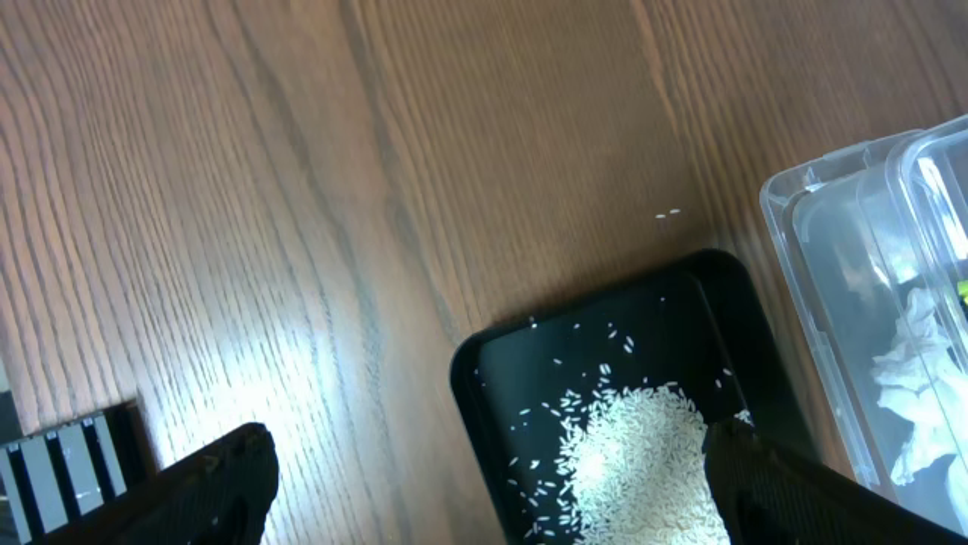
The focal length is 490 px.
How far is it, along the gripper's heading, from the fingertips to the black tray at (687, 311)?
roughly 20.7 cm

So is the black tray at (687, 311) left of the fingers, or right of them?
right

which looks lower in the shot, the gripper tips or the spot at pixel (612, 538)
the spot at pixel (612, 538)

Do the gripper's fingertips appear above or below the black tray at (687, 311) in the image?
below

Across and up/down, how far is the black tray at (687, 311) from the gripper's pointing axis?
13.1 cm right / 9.1 cm down

